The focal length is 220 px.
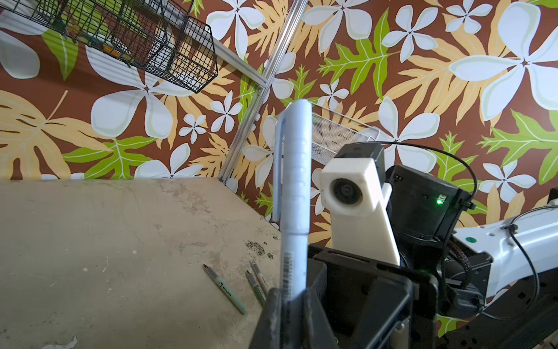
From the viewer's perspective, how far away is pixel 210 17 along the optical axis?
1.870 ft

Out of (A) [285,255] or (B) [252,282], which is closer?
(A) [285,255]

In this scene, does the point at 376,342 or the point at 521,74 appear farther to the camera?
the point at 521,74

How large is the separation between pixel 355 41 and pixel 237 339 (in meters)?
0.780

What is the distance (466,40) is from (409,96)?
0.173 metres

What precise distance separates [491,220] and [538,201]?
9.6 cm

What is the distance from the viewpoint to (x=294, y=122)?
0.316 feet

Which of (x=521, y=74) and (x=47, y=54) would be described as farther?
(x=521, y=74)

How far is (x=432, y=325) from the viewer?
5.30 inches

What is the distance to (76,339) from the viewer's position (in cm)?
26.7

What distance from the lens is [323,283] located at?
6.14 inches

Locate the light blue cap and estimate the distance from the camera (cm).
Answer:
(296, 167), 9.3 cm

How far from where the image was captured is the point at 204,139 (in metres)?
0.761

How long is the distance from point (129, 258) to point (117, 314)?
0.329 ft

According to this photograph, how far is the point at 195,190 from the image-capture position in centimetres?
69.7

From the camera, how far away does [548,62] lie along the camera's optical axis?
0.470m

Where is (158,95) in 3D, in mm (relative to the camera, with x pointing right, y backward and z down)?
(-302, -574, -185)

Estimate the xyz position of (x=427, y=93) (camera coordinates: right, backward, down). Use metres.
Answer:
(0.410, -0.584, -0.207)
